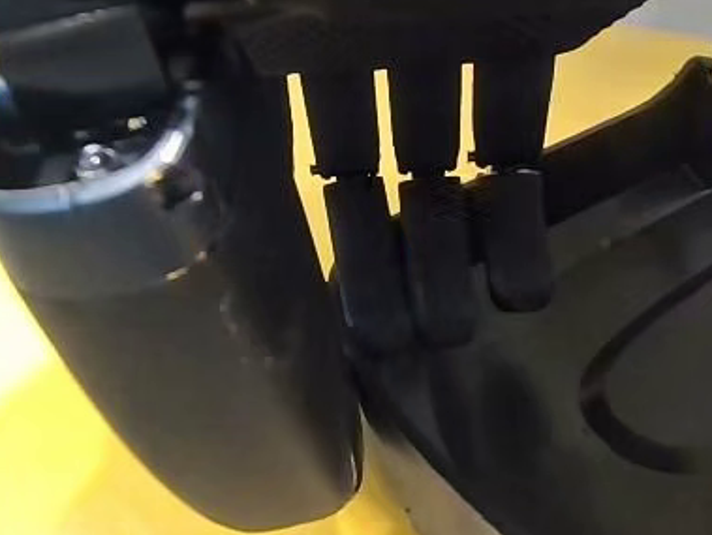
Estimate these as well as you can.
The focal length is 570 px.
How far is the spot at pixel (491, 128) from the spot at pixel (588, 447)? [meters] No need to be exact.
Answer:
0.07
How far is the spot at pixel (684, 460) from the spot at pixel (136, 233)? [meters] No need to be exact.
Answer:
0.11
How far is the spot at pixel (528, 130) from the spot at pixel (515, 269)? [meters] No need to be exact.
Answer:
0.03
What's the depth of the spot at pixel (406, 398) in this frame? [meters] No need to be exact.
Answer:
0.10
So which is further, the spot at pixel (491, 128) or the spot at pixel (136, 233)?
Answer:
spot at pixel (491, 128)
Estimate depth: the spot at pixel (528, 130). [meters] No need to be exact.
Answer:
0.12
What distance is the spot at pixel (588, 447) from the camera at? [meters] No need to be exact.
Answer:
0.11
